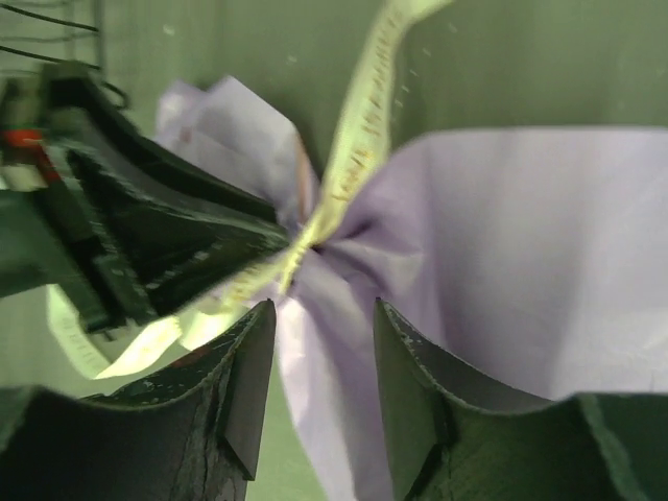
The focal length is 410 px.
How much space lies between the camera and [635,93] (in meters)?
0.175

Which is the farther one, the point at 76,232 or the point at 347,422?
the point at 347,422

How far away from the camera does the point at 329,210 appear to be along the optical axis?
0.199 metres

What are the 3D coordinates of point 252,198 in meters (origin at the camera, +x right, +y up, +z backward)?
(-0.044, 0.030, -0.222)

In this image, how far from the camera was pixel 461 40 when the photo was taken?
0.205 metres

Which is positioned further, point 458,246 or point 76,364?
point 76,364

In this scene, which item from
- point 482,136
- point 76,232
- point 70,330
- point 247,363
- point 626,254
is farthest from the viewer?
point 70,330

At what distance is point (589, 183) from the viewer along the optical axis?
186mm

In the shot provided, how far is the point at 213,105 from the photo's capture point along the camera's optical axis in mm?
228

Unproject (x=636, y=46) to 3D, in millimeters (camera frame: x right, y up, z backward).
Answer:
(129, 89, -173)

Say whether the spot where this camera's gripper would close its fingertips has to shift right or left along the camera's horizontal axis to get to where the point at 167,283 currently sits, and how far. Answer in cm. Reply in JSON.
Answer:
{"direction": "left", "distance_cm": 7.4}

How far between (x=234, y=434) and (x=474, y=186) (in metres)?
0.173

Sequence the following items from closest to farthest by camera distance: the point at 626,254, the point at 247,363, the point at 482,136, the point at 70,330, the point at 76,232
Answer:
the point at 247,363 < the point at 76,232 < the point at 626,254 < the point at 482,136 < the point at 70,330

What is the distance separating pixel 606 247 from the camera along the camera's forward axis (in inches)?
7.34

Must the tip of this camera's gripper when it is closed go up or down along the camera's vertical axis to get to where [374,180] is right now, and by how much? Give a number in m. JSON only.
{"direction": "up", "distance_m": 0.055}

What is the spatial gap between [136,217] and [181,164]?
0.155ft

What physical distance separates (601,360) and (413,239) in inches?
4.14

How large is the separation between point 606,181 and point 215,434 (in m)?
0.194

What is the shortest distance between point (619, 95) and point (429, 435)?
0.605 feet

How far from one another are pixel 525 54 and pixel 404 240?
105 millimetres

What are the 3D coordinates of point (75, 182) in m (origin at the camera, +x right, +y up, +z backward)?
(-0.087, 0.024, -0.137)

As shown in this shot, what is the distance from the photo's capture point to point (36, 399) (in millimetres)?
33

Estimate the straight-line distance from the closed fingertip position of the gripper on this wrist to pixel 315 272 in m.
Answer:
0.058

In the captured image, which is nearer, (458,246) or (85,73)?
(85,73)

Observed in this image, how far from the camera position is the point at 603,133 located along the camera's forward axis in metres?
0.181

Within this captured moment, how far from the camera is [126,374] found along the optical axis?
377 mm

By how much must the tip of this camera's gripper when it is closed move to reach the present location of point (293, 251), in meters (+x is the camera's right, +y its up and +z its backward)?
(-0.017, 0.022, -0.067)
